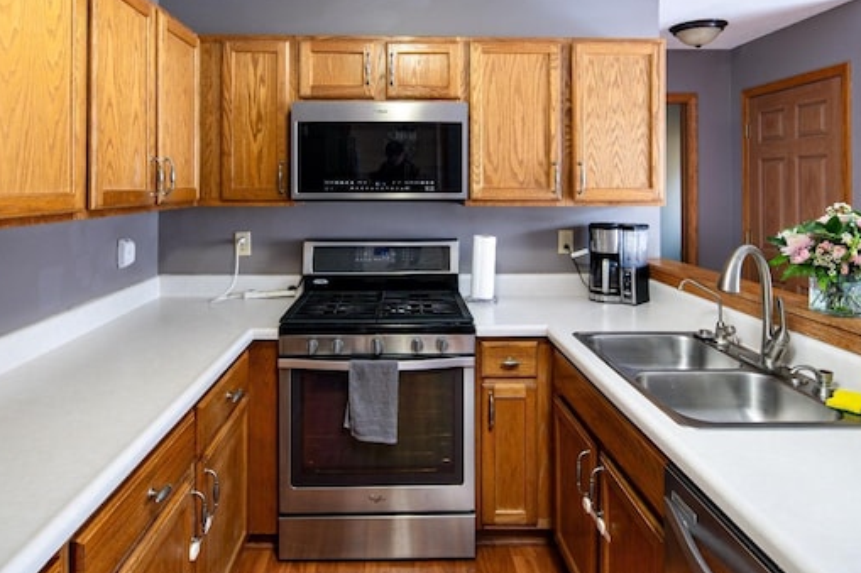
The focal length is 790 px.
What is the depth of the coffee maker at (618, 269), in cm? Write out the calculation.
Edges: (618, 223), (618, 302)
True size ≈ 32.4 cm
Apparent size = 302 − 223 = 79 px
Depth = focal length × true size ÷ apparent size = 790 × 32.4 ÷ 79 = 324.0 cm
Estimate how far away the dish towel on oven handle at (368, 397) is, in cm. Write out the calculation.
Edges: (373, 359), (370, 443)
True size ≈ 28.9 cm
Apparent size = √((373 − 370)² + (443 − 359)²) = 84 px
Depth = focal length × true size ÷ apparent size = 790 × 28.9 ÷ 84 = 271.8 cm
